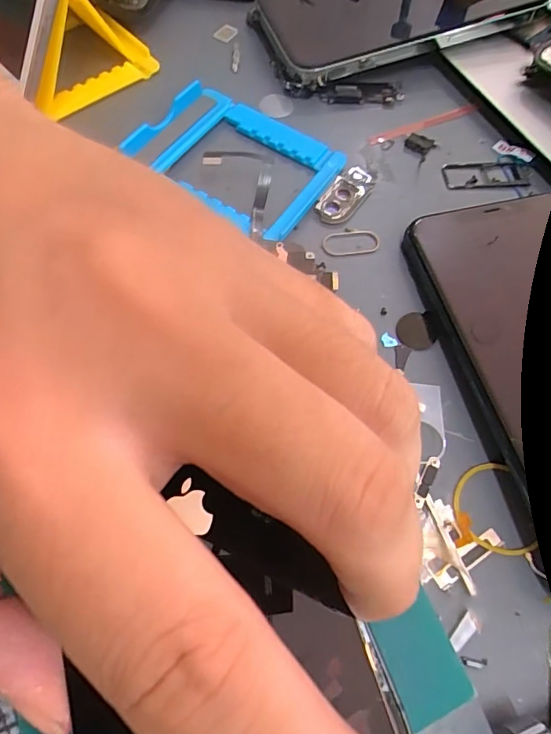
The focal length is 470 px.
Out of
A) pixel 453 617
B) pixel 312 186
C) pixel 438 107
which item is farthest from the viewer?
pixel 438 107

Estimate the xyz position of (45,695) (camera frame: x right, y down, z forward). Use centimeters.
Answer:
(-4.8, 6.8, 9.7)

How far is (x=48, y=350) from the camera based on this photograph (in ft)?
0.220

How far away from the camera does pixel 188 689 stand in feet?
0.192

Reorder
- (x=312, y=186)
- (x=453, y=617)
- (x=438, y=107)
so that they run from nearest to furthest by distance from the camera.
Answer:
(x=453, y=617), (x=312, y=186), (x=438, y=107)

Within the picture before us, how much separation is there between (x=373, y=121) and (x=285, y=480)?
218 mm

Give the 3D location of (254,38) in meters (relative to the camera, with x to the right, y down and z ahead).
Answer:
(-0.011, -0.179, 0.256)

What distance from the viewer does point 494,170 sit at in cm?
22.4

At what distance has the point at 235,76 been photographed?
9.67 inches

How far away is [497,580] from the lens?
0.149 meters

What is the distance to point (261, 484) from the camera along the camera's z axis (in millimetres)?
72

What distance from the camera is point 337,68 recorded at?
0.231m

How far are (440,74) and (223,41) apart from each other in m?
0.118

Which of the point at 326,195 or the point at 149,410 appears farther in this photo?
the point at 326,195

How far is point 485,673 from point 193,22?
1.063 ft

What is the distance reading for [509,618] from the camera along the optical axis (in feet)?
0.476

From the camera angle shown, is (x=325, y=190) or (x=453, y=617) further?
(x=325, y=190)

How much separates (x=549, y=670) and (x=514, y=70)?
0.264 meters

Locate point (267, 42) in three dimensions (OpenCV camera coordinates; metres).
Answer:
(-0.004, -0.174, 0.252)

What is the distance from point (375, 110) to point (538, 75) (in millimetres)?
82

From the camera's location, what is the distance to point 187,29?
10.09 inches

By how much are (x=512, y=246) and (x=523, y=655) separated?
0.514 ft

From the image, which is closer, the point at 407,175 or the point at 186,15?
the point at 407,175
